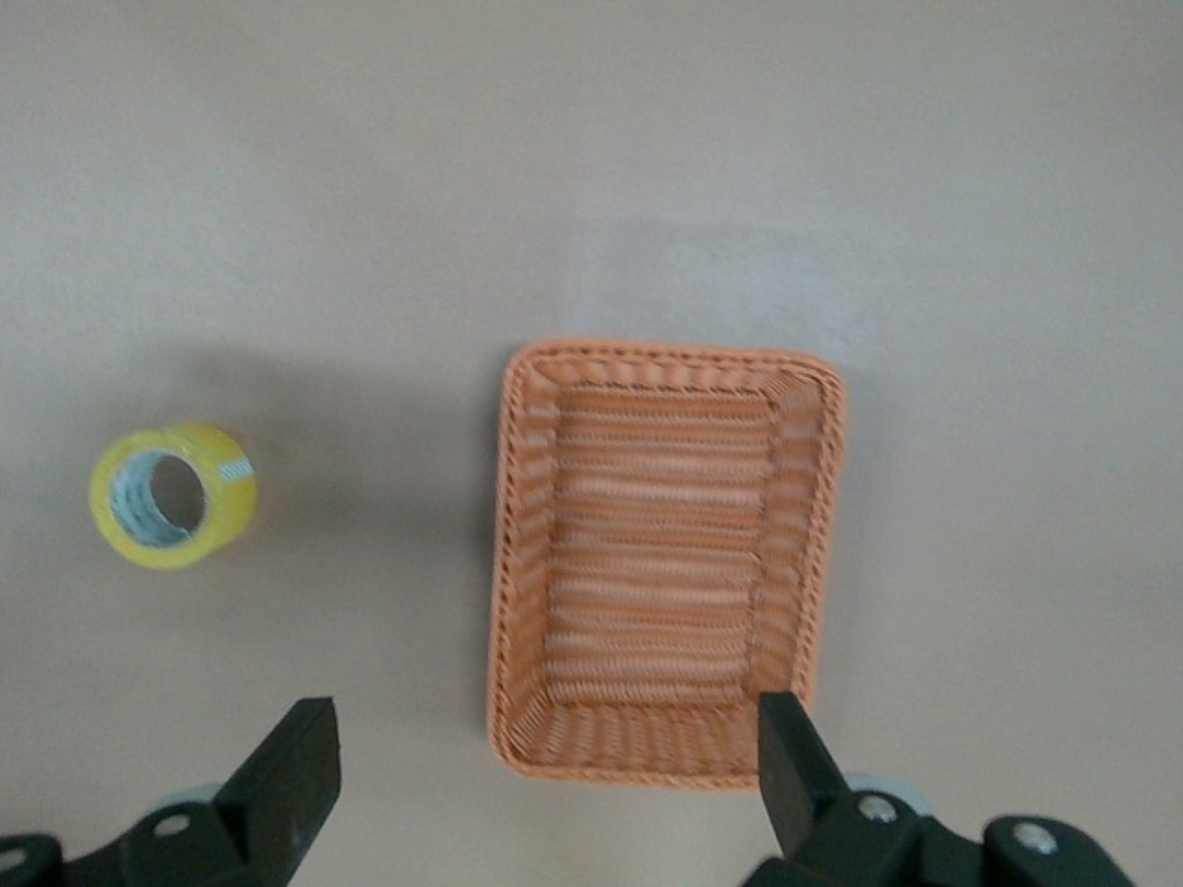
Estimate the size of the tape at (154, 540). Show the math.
True size ≈ 10.6 cm
Opposite edges: (161, 429), (185, 566)
Apparent size = √((185 − 161)² + (566 − 429)²) = 139 px
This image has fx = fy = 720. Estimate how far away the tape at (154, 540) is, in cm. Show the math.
Distance from the camera = focal length × true size ÷ apparent size = 720 × 10.6 ÷ 139 = 54.9 cm
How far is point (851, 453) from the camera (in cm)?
57.4
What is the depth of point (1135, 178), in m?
0.538
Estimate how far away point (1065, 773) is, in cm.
60.7
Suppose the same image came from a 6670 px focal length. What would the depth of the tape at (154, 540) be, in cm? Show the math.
Distance from the camera = focal length × true size ÷ apparent size = 6670 × 10.6 ÷ 139 = 508.6 cm
